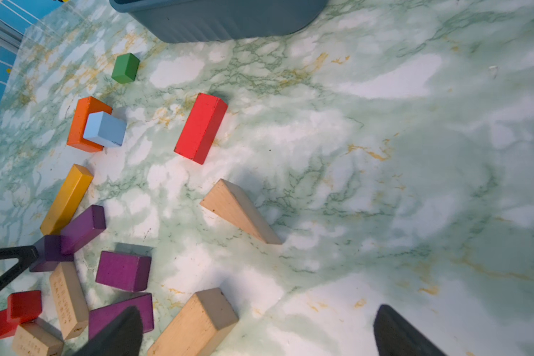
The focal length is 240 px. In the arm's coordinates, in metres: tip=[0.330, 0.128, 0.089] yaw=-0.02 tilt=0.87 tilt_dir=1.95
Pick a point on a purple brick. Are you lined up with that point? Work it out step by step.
Purple brick: pixel (121, 271)
Going straight down, the gripper lands at: (301, 298)
Error right in the picture ≈ -0.163 m
Error up in the picture ≈ 0.014 m
Picture right, in the arm's axes = (cos(yaw), sin(yaw)) = (cos(-0.02), sin(-0.02)) = (1.000, -0.020)
Picture up, in the arm's axes = (-sin(yaw), cos(yaw)) = (0.020, 1.000)
Move = error right * picture right + error up * picture up = -0.163 * (1.000, -0.020) + 0.014 * (0.020, 1.000) = (-0.163, 0.017) m
New position = tip + move = (0.330, 0.128) + (-0.163, 0.017) = (0.167, 0.145) m
Distance to move = sqrt((-0.163)^2 + 0.017^2) = 0.164 m
Lined up (within 0.02 m)? 0.164 >= 0.02, so no
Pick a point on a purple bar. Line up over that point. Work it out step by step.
Purple bar: pixel (83, 229)
Going straight down, the gripper lands at: (301, 298)
Error right in the picture ≈ -0.238 m
Error up in the picture ≈ 0.054 m
Picture right, in the arm's axes = (cos(yaw), sin(yaw)) = (cos(-0.02), sin(-0.02)) = (1.000, -0.020)
Picture up, in the arm's axes = (-sin(yaw), cos(yaw)) = (0.020, 1.000)
Move = error right * picture right + error up * picture up = -0.238 * (1.000, -0.020) + 0.054 * (0.020, 1.000) = (-0.237, 0.059) m
New position = tip + move = (0.330, 0.128) + (-0.237, 0.059) = (0.093, 0.187) m
Distance to move = sqrt((-0.237)^2 + 0.059^2) = 0.244 m
Lined up already (within 0.02 m)? 0.244 >= 0.02, so no
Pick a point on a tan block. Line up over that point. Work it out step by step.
Tan block: pixel (205, 320)
Going straight down, the gripper lands at: (301, 298)
Error right in the picture ≈ -0.057 m
Error up in the picture ≈ -0.013 m
Picture right, in the arm's axes = (cos(yaw), sin(yaw)) = (cos(-0.02), sin(-0.02)) = (1.000, -0.020)
Picture up, in the arm's axes = (-sin(yaw), cos(yaw)) = (0.020, 1.000)
Move = error right * picture right + error up * picture up = -0.057 * (1.000, -0.020) + (-0.013) * (0.020, 1.000) = (-0.057, -0.012) m
New position = tip + move = (0.330, 0.128) + (-0.057, -0.012) = (0.273, 0.116) m
Distance to move = sqrt((-0.057)^2 + (-0.012)^2) = 0.058 m
Lined up already (within 0.02 m)? 0.058 >= 0.02, so no
